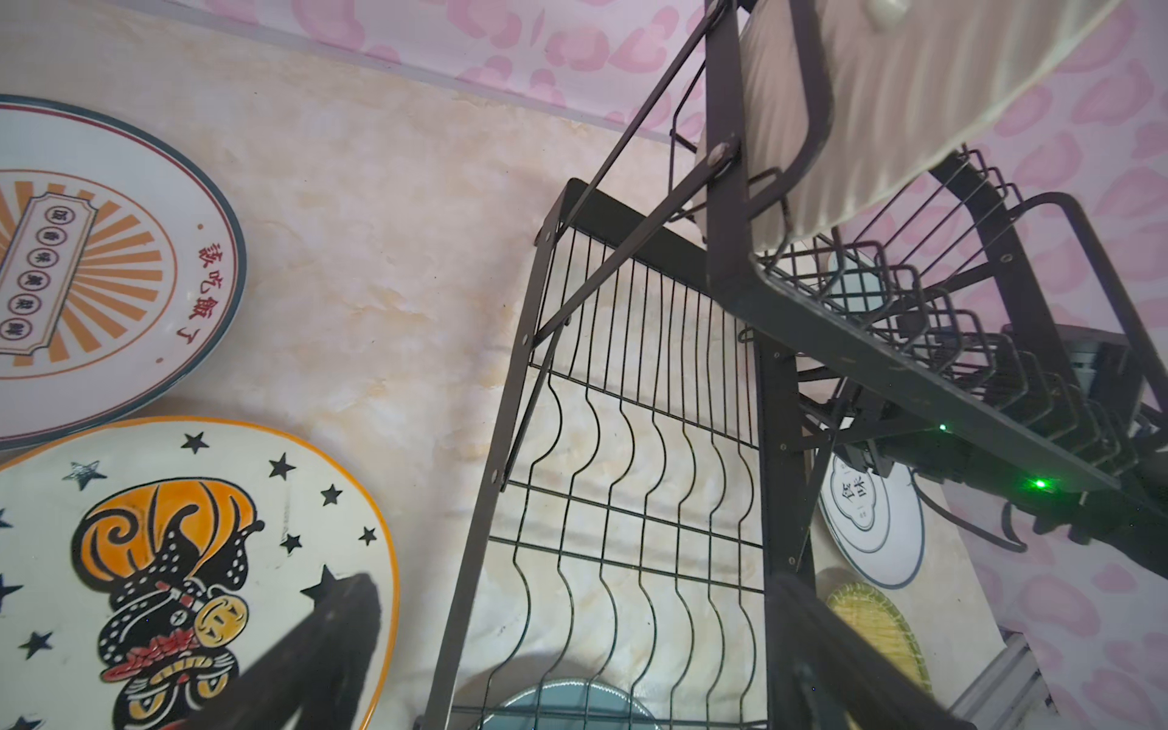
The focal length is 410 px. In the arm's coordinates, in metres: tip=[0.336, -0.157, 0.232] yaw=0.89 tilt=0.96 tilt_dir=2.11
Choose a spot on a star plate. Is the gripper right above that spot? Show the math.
Star plate: at (189, 537)
Spot straight below the gripper: (420, 572)
Error right in the picture ≈ -0.126 m
Error up in the picture ≈ 0.019 m
Picture right, in the arm's axes = (cos(yaw), sin(yaw)) = (cos(0.89), sin(0.89)) = (0.629, 0.777)
Picture up, in the arm's axes = (-sin(yaw), cos(yaw)) = (-0.777, 0.629)
Move = error right × picture right + error up × picture up = -0.126 × (0.629, 0.777) + 0.019 × (-0.777, 0.629) = (-0.094, -0.086) m
Goal = tip + move = (0.336, -0.157) + (-0.094, -0.086) = (0.242, -0.243) m
Length of the move = √((-0.094)² + (-0.086)²) = 0.127 m
Lined up (within 0.02 m)? 0.127 ≥ 0.02, so no
